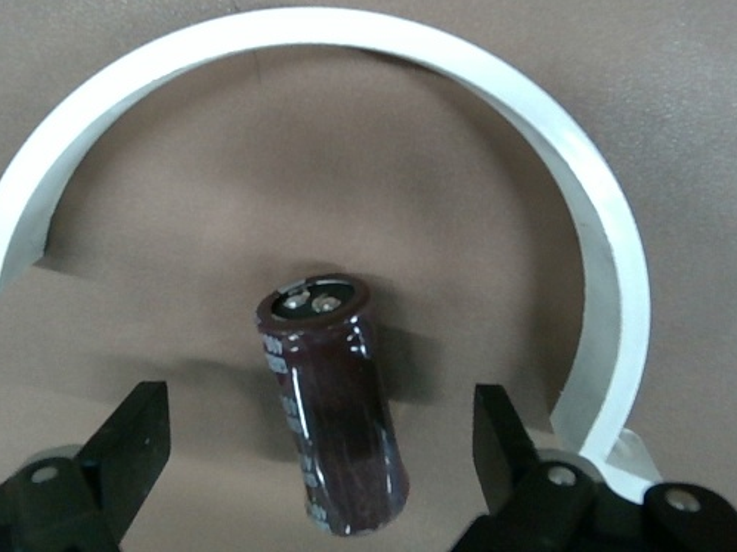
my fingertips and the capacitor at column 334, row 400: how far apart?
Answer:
It measures 3.2 cm.
